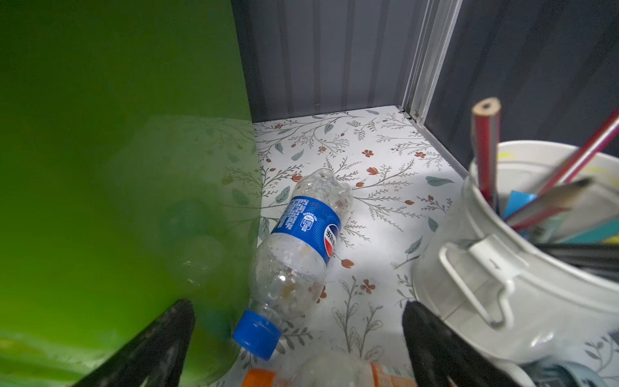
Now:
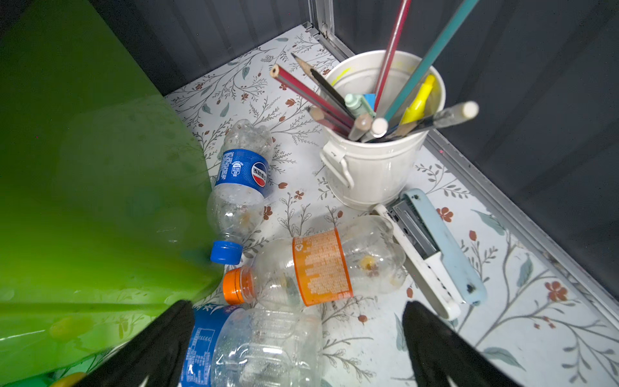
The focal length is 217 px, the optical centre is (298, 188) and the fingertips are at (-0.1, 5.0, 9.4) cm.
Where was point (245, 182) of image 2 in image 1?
[313, 244]
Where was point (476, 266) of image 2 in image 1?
out of view
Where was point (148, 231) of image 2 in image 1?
[172, 259]
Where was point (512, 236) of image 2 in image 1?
out of view
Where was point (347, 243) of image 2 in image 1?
out of view
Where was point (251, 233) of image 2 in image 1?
[292, 315]
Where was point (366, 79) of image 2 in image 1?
[522, 175]
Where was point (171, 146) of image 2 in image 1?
[230, 169]
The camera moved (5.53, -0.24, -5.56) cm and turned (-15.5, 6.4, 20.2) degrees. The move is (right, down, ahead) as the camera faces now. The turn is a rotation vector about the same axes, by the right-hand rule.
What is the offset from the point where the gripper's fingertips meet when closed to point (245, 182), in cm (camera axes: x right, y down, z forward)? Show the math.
Match in image 1: (313, 244)
Lens distortion: small
Corrected for the turn = (313, 244) rotated by (15.5, -6.4, -20.2) degrees = (297, 181)
Disparity in x = 297 - 245 = 52 px
Pixels from centre = 297 - 298 = -1 px
Depth = (focal length × move right - pixels from centre × move ahead) / disparity = (217 × 5.53 - (-1) × (-5.56)) / 52 = (1200.01 - 5.56) / 52 = 1194.45 / 52 = 23.0 cm
Right of the camera = (x - centre x) × depth / focal length = (245 - 298) × 23.0 / 217 = -5.6 cm
Down from the camera = (y - centre y) × depth / focal length = (182 - 188) × 23.0 / 217 = -0.6 cm
Offset = (right, down, depth) - fingertips = (-5.6, -0.6, 23.0) - (-0.1, 5.0, 9.4) = (-5.5, -5.6, 13.6) cm
Between the fingers? no
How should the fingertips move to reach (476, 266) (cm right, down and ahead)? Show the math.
Match in image 1: out of view, so can't triangulate
Estimated depth ≈ 20.1 cm
Right of the camera ≈ 16.5 cm
Down from the camera ≈ 6.8 cm
Offset = (right, down, depth) - fingertips = (16.5, 6.8, 20.1) - (-0.1, 5.0, 9.4) = (16.6, 1.8, 10.7) cm
Between the fingers? no
